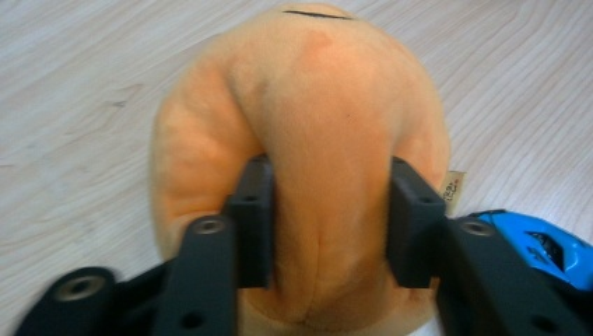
How far into the scene is the close orange plush toy located at [308, 140], counting from the camera? Answer in a sentence.
Answer:
The z-distance from the camera to the close orange plush toy located at [308, 140] is 0.088 metres.
Is point [374, 135] located more distant from the camera compared to point [38, 118]? Answer yes or no.
Answer:
no
I'd like the distance from the camera to point [143, 234]. Tell me briefly.
Answer:
The distance between the lens and point [143, 234] is 0.180 metres.
Is point [490, 235] out past 0.1 metres from the camera? Answer yes or no.
Answer:
no
Guess how far point [381, 223] is from the lens. Tell me briefly.
Answer:
The camera is separated from point [381, 223] by 0.091 metres.
Looking at this photo, is point [452, 179] or point [329, 122] farther from where the picture was taken? Answer in a sentence.
Answer:
Between point [452, 179] and point [329, 122], the more distant from the lens is point [452, 179].
